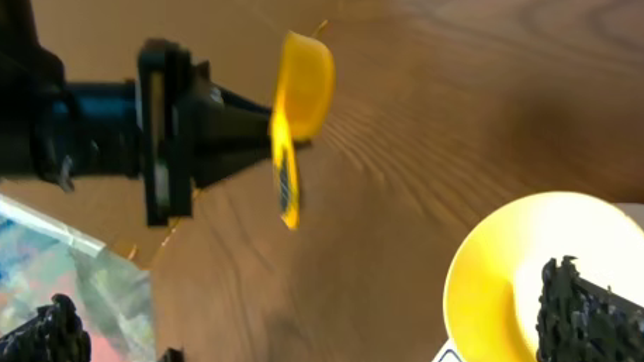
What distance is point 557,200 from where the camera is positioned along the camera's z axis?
279mm

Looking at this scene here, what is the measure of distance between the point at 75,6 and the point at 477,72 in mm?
693

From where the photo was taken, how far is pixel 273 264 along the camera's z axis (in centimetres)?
62.8

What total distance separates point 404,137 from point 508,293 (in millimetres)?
277

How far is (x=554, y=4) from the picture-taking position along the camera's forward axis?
48.5 centimetres

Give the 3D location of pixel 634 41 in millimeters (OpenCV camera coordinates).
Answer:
(263, -117, 392)

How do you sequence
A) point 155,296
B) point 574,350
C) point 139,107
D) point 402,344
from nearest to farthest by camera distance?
point 574,350, point 139,107, point 402,344, point 155,296

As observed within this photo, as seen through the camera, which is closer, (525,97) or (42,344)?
(42,344)

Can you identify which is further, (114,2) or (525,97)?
(114,2)

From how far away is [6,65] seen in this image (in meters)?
0.21

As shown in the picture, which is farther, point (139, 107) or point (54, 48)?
point (54, 48)

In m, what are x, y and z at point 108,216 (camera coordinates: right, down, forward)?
(-0.450, 0.074, 0.939)

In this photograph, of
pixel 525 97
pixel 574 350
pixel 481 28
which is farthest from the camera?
pixel 481 28

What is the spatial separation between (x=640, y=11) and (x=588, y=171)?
0.525 ft

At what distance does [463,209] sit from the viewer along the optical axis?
436 mm

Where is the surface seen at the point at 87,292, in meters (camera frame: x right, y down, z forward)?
(-0.521, 0.247, 0.992)

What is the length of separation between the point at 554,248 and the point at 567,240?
1.2cm

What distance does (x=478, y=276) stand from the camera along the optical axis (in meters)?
0.31

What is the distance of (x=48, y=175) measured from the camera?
0.782ft

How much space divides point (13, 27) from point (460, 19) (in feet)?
1.75

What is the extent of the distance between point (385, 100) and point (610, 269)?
409mm

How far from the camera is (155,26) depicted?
2.735 feet

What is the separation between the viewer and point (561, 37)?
455mm
